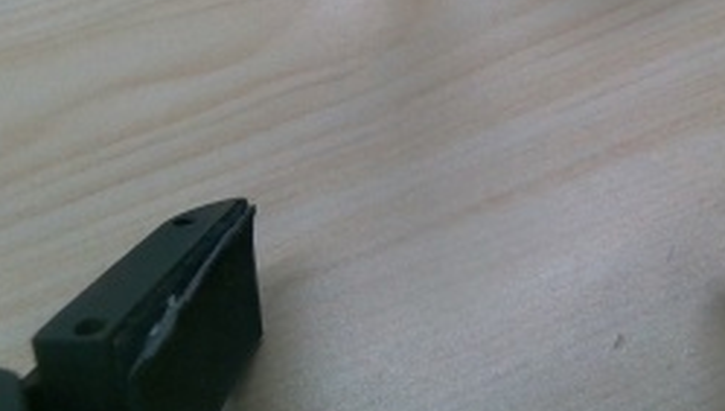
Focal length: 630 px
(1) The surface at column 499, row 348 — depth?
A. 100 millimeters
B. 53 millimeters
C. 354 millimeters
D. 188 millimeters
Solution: A
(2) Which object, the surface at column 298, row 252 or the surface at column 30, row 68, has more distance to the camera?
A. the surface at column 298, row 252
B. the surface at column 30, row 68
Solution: B
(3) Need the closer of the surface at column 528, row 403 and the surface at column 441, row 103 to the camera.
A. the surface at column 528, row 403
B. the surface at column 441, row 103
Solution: A
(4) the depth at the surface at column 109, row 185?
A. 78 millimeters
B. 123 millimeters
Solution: B
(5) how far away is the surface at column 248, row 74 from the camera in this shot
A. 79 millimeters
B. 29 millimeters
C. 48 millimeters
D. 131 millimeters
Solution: D
